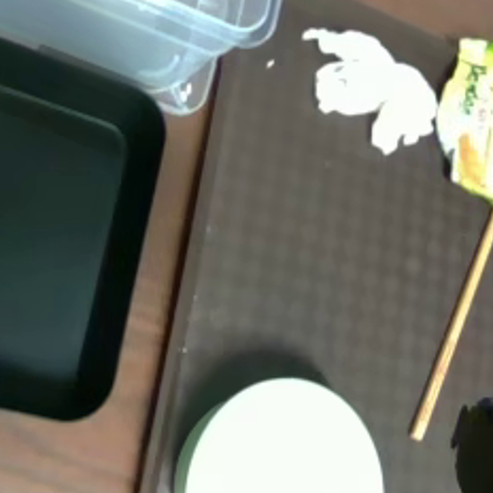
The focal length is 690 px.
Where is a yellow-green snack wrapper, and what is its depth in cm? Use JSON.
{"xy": [479, 90], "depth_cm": 52.0}
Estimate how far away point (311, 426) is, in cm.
39.7
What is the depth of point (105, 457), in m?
0.377
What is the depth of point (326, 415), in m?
0.392
